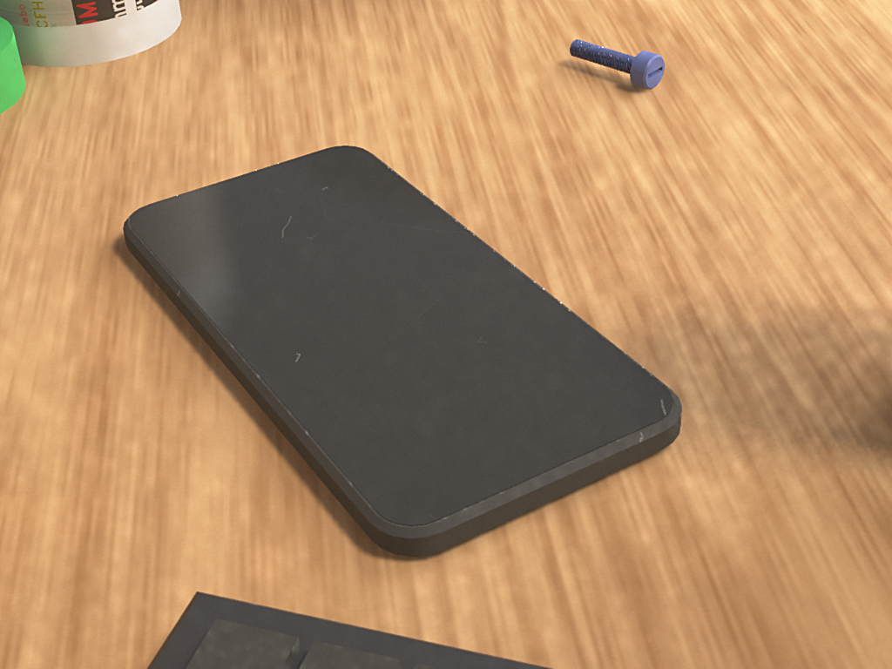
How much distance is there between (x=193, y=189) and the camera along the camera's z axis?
0.42 metres

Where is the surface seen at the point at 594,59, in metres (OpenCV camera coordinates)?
(0.049, -0.091, 0.468)

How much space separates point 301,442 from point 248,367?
1.20 inches

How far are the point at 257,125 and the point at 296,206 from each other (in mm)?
71

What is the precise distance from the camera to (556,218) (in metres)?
0.40

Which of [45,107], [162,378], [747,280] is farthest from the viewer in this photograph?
[45,107]

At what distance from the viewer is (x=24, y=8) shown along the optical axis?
48.6 cm

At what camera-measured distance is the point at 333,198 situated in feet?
1.29

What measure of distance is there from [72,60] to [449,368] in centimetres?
23.8

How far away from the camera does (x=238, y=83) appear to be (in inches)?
18.84

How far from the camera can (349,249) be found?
14.61 inches

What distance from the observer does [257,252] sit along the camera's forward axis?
372mm

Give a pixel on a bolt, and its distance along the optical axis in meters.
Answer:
(637,67), 0.454 meters

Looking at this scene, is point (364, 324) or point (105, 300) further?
point (105, 300)

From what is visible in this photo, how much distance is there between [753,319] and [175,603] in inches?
6.22

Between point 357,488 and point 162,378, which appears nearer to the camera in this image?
point 357,488

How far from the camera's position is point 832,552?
283 millimetres

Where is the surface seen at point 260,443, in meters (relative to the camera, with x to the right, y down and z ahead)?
(-0.042, 0.025, 0.320)
